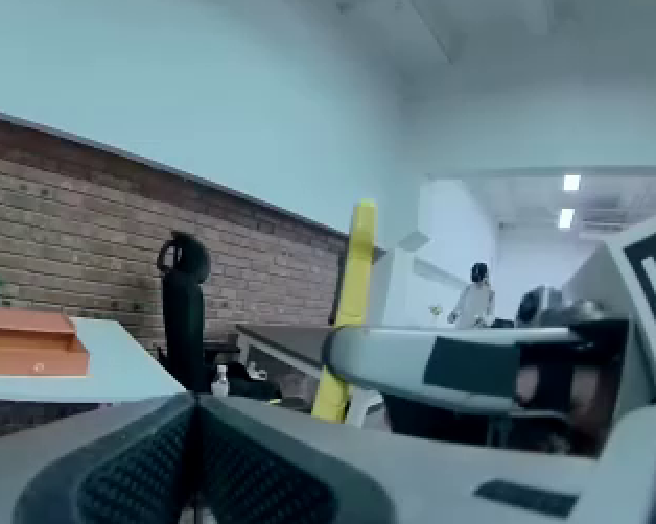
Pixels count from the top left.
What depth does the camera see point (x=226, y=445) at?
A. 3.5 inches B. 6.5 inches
A.
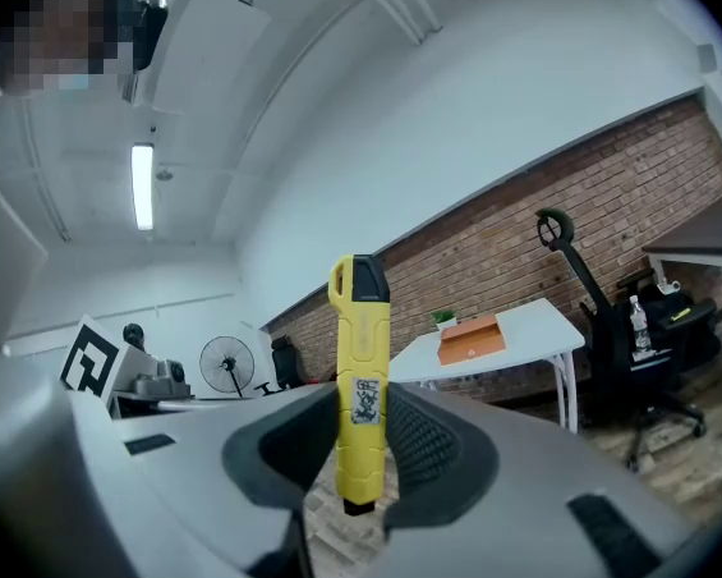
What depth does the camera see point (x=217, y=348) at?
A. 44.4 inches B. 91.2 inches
B.
